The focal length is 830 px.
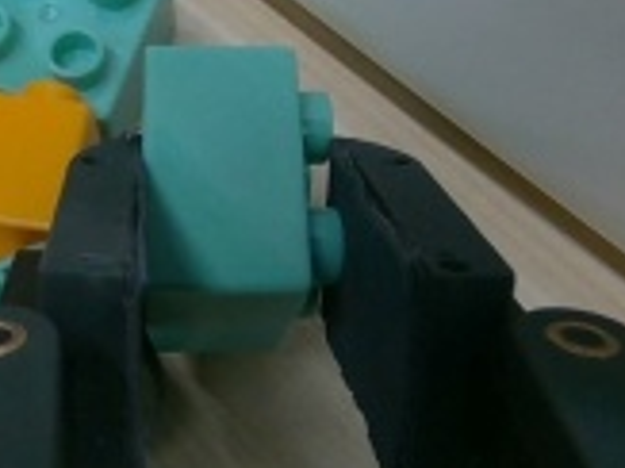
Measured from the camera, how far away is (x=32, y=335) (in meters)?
0.07

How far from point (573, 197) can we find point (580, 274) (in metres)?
0.02

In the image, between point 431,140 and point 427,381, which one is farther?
point 431,140

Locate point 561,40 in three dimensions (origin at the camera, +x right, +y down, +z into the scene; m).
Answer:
(0.030, -0.024, 0.106)

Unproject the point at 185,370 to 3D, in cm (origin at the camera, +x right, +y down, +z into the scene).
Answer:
(-2.0, 2.1, 12.9)

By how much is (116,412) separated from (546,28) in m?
0.07

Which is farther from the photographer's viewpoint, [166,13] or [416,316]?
[166,13]

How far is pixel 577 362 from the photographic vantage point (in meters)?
0.07

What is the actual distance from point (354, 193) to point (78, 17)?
0.06 meters

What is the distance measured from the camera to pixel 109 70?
0.408ft

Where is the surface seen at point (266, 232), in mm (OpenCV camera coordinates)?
(-5, 0, 93)

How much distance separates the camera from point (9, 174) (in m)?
0.10

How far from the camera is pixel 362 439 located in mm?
129

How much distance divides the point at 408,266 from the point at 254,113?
0.092 feet

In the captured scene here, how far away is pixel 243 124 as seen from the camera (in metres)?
0.10

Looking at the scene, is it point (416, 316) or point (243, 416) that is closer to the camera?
point (416, 316)

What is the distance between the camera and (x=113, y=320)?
0.238 ft

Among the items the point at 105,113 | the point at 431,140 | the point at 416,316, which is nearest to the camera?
the point at 416,316

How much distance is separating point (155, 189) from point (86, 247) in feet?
0.06

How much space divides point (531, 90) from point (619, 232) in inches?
1.04

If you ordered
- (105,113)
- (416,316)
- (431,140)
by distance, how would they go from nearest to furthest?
(416,316)
(105,113)
(431,140)

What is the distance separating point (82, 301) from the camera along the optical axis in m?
0.07

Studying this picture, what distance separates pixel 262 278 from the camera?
3.59 inches
